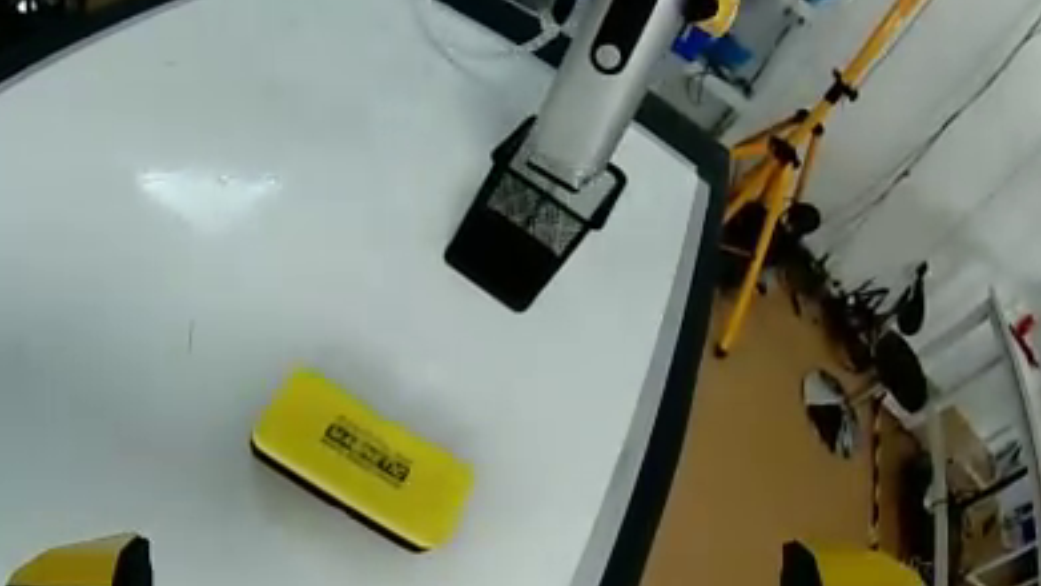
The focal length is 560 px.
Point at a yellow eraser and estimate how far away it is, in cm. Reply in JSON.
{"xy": [403, 486], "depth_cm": 26.4}
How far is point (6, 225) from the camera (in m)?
0.275
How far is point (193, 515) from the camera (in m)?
0.239
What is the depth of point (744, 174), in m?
1.829
